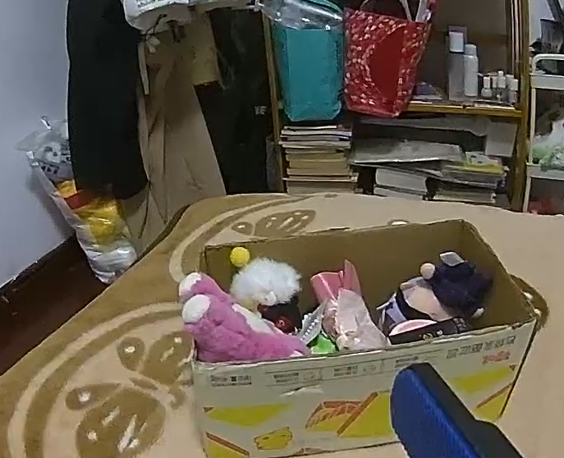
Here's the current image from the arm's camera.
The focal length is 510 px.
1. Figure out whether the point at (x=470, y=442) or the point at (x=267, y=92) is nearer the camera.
point at (x=470, y=442)
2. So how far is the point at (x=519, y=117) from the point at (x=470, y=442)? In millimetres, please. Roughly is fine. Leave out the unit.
1295
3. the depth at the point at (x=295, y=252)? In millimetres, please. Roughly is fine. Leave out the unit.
432
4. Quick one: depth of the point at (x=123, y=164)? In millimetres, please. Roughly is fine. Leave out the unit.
1223
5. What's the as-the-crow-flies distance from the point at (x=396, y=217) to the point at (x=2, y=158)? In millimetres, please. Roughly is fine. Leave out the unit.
1001
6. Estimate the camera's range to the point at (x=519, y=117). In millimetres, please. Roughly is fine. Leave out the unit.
1190
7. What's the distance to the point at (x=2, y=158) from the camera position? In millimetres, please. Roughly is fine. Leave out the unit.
1154
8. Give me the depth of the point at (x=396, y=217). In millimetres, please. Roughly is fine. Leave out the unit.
700
